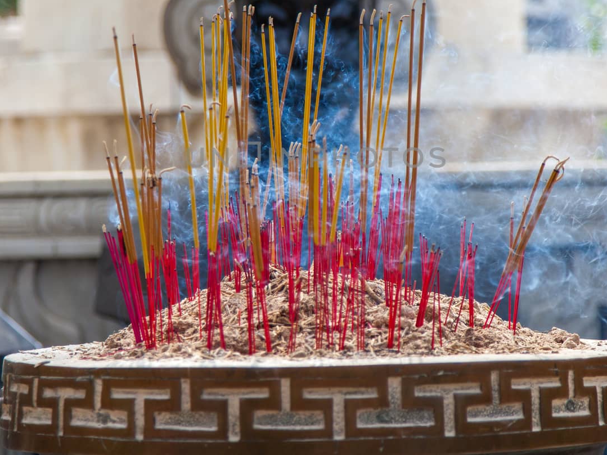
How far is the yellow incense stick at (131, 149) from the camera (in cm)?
249.4
